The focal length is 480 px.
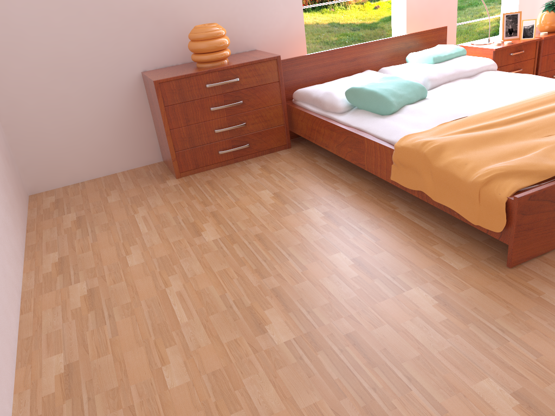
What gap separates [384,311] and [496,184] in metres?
0.63

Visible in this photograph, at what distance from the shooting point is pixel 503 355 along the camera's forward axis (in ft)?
4.69

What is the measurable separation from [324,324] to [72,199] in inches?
78.0

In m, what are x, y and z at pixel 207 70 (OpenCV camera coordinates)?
(-0.42, -0.83, 2.88)

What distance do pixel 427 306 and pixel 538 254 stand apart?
54cm

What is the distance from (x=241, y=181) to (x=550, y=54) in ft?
8.41

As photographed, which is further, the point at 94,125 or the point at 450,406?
the point at 94,125

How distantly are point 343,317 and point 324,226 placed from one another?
658 mm

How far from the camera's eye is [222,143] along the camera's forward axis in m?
3.09

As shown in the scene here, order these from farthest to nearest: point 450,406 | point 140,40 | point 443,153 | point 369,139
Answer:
point 140,40 > point 369,139 > point 443,153 > point 450,406

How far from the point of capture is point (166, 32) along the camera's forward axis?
10.1 feet

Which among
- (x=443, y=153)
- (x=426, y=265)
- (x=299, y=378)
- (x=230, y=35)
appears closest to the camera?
(x=299, y=378)

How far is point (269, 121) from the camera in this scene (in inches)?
125

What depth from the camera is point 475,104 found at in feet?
8.67

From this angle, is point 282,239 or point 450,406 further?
point 282,239

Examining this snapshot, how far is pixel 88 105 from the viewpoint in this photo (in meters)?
3.06

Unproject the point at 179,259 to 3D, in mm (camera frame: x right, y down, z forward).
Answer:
(-443, 230, 2162)

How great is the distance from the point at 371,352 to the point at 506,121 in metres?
1.37

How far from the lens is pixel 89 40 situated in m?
2.93

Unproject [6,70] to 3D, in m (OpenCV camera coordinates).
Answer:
(-1.59, -0.81, 2.81)

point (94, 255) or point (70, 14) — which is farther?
point (70, 14)

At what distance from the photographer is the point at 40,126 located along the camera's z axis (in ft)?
9.82

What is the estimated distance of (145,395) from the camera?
4.80 ft
